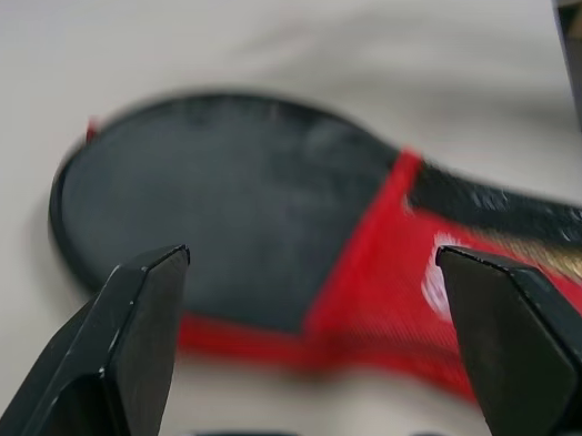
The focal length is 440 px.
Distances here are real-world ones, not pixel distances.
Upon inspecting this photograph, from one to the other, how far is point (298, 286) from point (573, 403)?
0.125m

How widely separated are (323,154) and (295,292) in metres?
0.106

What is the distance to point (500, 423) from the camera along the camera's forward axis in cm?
7.6

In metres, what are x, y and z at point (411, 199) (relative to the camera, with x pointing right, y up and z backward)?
(0.061, 0.010, -0.225)

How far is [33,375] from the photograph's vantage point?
0.193ft

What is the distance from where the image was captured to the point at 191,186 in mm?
226

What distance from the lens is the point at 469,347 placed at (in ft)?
0.293

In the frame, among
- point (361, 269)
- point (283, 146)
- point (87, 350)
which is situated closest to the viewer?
point (87, 350)

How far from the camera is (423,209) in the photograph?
221 millimetres

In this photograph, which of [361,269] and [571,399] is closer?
[571,399]

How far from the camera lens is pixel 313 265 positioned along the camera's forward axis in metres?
0.192

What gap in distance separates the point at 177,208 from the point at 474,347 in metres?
0.158

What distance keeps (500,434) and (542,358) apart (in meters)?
0.019

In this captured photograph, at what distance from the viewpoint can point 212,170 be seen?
9.43 inches

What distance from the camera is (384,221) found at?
0.690 feet

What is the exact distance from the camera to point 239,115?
0.283 meters

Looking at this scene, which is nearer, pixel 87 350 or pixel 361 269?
pixel 87 350

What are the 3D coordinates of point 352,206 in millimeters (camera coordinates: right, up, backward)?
(31, 6, -225)

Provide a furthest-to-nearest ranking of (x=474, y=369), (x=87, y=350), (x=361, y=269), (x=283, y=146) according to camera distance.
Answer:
(x=283, y=146) > (x=361, y=269) > (x=474, y=369) > (x=87, y=350)

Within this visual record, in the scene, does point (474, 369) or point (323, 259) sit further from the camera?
point (323, 259)

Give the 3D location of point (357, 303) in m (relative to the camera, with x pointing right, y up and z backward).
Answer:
(0.025, -0.033, -0.170)

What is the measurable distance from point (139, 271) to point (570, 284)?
0.180 meters

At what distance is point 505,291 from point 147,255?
6.7cm
